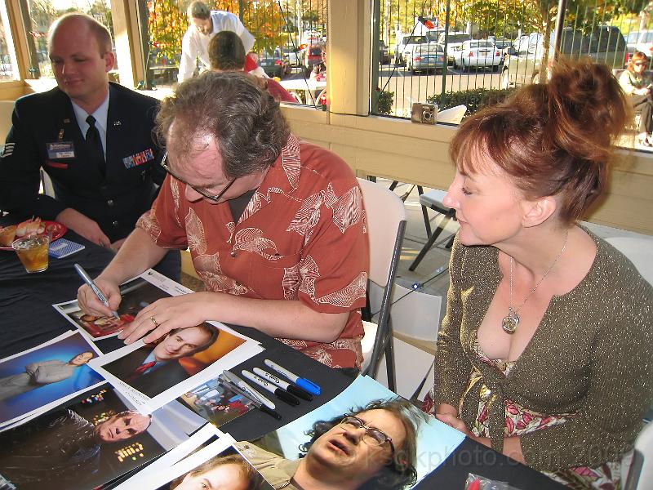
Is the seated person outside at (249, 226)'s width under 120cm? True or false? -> True.
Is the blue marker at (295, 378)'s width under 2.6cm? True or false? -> True.
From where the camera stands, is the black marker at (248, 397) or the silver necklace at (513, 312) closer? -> I'd say the black marker.
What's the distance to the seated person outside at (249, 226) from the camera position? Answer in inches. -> 54.6in from the camera.
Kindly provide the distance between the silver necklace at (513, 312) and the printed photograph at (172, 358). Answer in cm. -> Straight line: 61.6cm.
